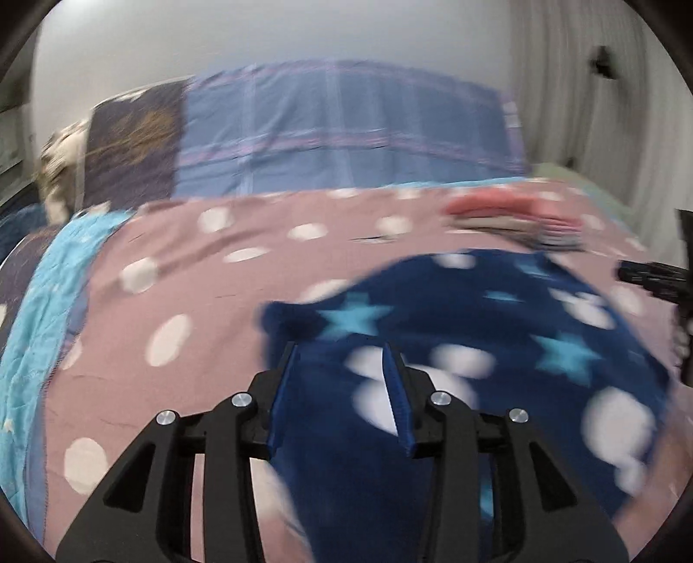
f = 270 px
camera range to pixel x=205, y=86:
68 cm.
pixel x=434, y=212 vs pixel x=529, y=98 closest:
Pixel x=434, y=212.
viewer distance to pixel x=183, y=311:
26 cm.
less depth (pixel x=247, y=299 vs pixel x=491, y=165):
Pixel x=247, y=299.
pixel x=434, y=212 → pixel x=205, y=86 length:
91 cm.
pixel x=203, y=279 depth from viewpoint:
32 cm.
